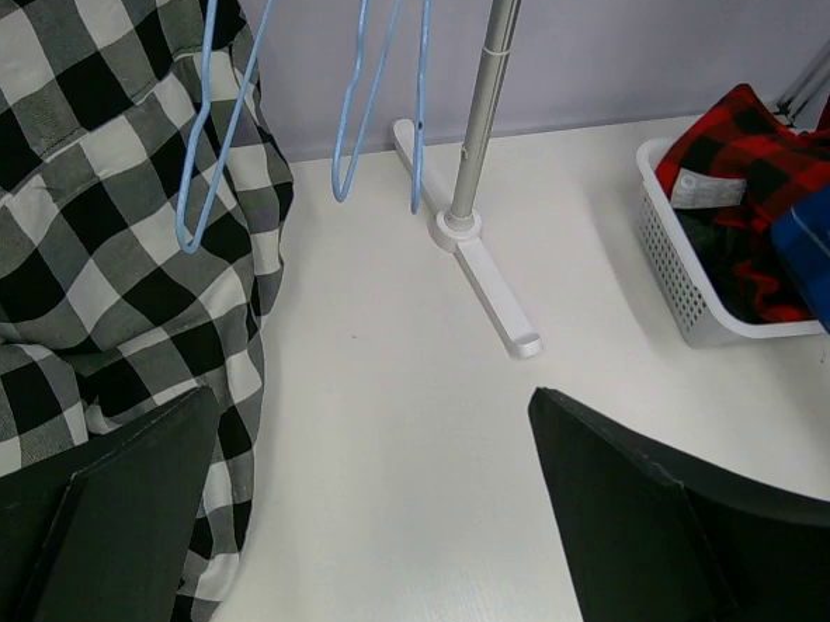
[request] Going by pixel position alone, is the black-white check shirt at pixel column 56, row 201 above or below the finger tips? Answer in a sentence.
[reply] In the shot, the black-white check shirt at pixel column 56, row 201 is above the finger tips.
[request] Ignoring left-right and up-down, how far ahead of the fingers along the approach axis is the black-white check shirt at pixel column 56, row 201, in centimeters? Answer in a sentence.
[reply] In the gripper's forward direction, the gap from the tips to the black-white check shirt at pixel column 56, row 201 measures 21.7 cm.
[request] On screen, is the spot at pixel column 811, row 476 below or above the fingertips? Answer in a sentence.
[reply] In the frame, the spot at pixel column 811, row 476 is below the fingertips.
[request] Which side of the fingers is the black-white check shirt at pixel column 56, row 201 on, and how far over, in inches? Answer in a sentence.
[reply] Centering the tool tip on the black-white check shirt at pixel column 56, row 201 calls for a sideways translation of 8.5 in to the left.
